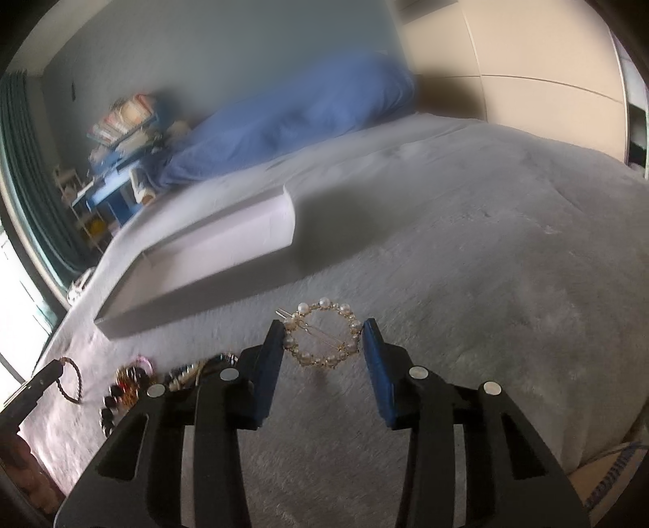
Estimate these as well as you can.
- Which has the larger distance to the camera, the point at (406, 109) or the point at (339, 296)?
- Farther: the point at (406, 109)
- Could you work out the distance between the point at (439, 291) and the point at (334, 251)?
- I get 4.5 inches.
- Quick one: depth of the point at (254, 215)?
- Its depth is about 14.8 inches.
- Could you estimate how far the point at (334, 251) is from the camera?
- Close to 9.7 inches.
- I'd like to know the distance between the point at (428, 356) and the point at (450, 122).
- Somewhere around 30.2 inches.
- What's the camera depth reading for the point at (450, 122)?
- The depth is 23.8 inches.
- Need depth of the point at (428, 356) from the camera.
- Roughly 5.0 inches from the viewpoint.
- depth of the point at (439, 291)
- 6.4 inches from the camera.
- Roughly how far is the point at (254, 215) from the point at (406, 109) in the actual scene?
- Somewhere around 34.4 inches.
